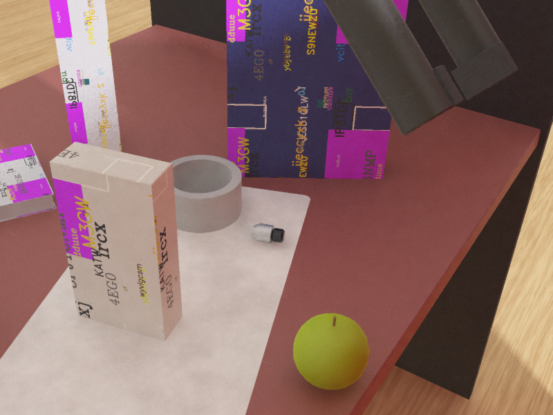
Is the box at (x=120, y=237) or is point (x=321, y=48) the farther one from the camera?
point (x=321, y=48)

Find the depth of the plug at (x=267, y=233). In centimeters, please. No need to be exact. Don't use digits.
seventy-six centimetres

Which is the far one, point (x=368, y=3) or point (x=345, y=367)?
point (x=345, y=367)

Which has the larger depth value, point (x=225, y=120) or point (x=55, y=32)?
point (x=225, y=120)

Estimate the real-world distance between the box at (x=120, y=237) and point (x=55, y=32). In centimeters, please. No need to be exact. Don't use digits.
twenty-six centimetres

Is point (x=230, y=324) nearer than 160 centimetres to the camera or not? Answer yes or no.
yes

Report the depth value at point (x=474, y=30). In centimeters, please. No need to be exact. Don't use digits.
twenty-nine centimetres

